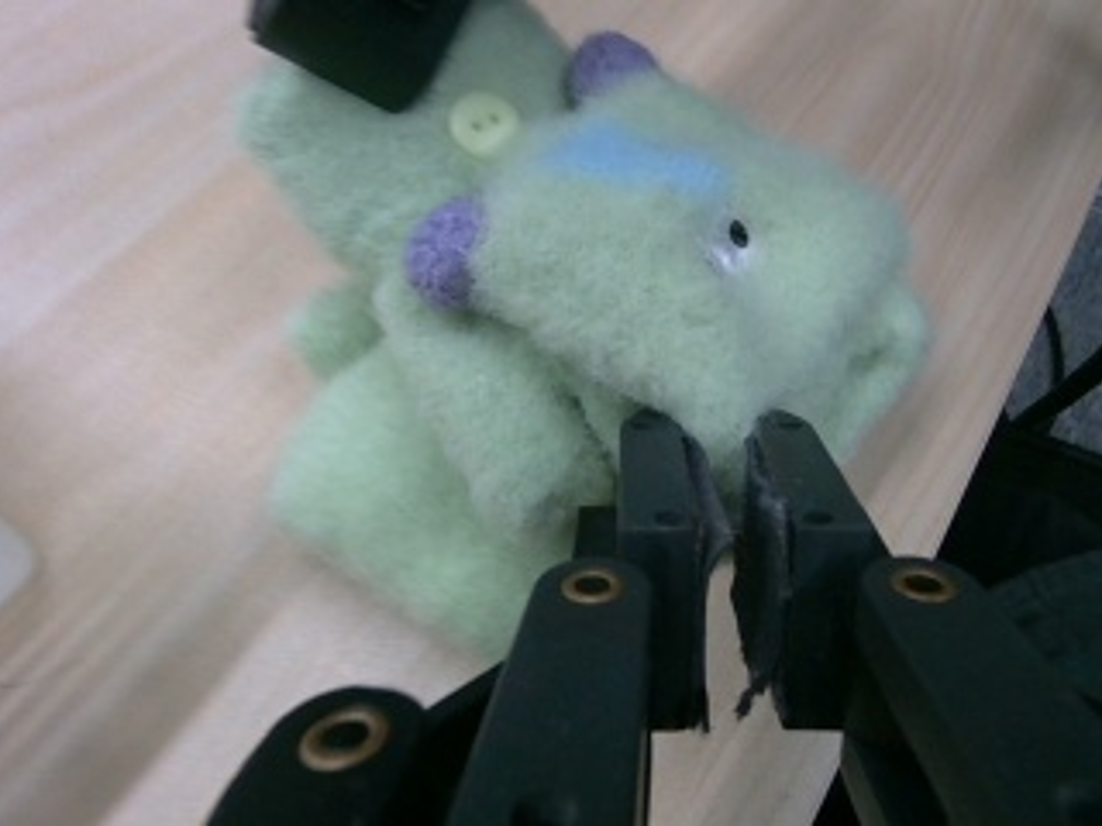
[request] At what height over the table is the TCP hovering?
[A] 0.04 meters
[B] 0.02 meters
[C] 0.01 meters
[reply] [A] 0.04 meters
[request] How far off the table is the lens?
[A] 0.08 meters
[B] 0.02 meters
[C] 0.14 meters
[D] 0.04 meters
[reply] [C] 0.14 meters
